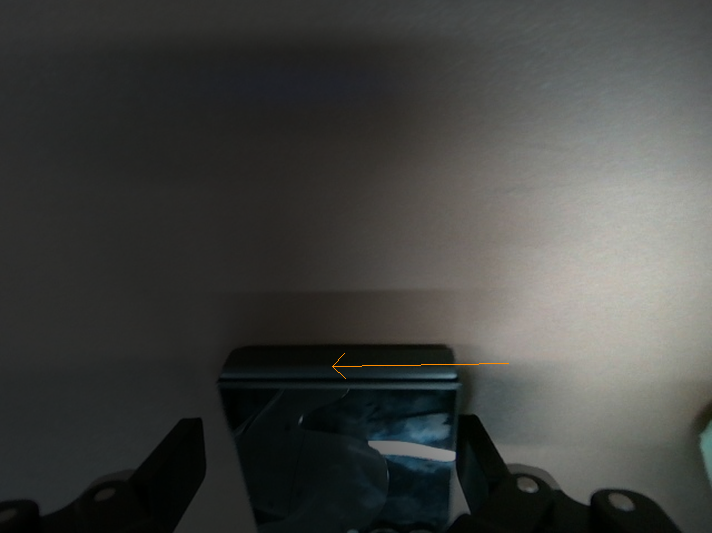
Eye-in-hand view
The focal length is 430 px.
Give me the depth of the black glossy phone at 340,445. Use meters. Roughly 0.135 m.
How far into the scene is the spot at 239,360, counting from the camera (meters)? Roughly 0.133 m.
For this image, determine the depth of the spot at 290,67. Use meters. Roughly 0.102 m.
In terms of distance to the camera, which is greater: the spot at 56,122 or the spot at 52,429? The spot at 52,429.
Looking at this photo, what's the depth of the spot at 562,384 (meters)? Roughly 0.137 m.
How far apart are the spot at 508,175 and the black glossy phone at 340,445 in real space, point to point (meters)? Roughly 0.094 m.
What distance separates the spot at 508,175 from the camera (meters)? Roughly 0.110 m.
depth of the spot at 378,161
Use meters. Roughly 0.110 m.
